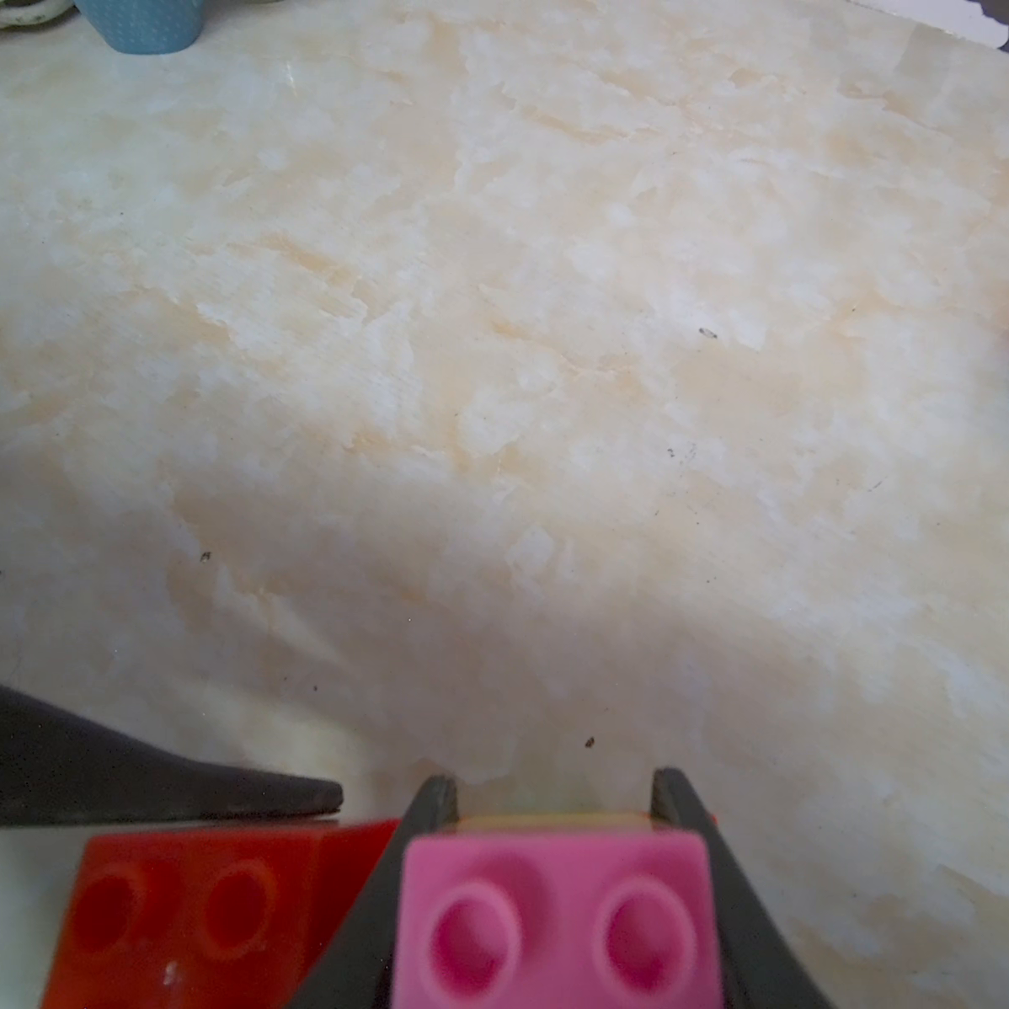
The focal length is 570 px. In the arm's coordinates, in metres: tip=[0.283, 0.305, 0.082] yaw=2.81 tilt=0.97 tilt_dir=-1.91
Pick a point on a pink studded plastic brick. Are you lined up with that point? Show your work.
Pink studded plastic brick: at (557, 920)
Going straight down, the gripper lands at: (559, 809)
Error right in the image ≈ -0.001 m
Error up in the image ≈ -0.009 m
Image right, in the arm's axes = (cos(yaw), sin(yaw)) = (cos(2.81), sin(2.81)) = (-0.946, 0.326)
Image up, in the arm's axes = (-sin(yaw), cos(yaw)) = (-0.326, -0.946)
Move = error right × image right + error up × image up = -0.001 × (-0.946, 0.326) + (-0.009) × (-0.326, -0.946) = (0.004, 0.008) m
New position = tip + move = (0.283, 0.305) + (0.004, 0.008) = (0.287, 0.313) m
Length of the move = √(0.004² + 0.008²) = 0.009 m
Lined up (within 0.02 m)? 0.009 < 0.02, so yes
